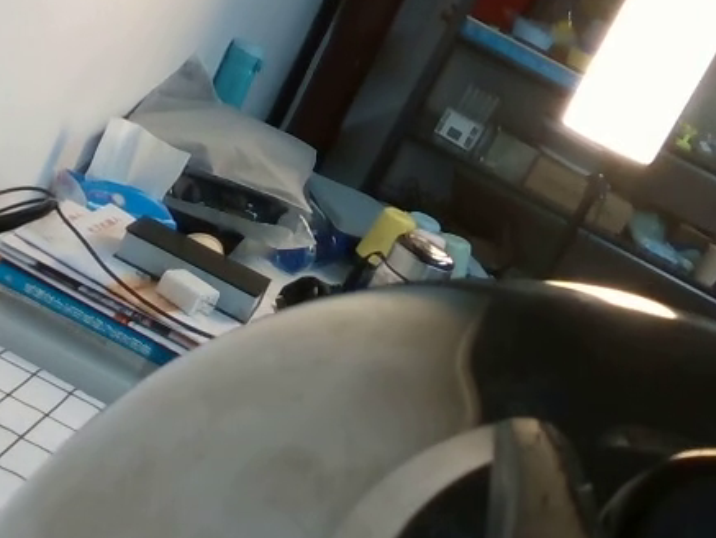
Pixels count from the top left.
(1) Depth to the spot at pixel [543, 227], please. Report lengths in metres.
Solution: Estimated at 2.76 metres.
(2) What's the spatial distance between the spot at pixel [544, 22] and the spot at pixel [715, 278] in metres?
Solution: Straight line: 0.83 metres.
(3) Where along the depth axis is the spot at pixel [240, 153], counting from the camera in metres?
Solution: 1.55 metres.
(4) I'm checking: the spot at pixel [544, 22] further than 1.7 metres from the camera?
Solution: Yep
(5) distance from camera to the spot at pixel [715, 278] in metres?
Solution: I'd say 2.73 metres.
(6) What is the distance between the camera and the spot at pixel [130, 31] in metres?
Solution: Maybe 1.21 metres.
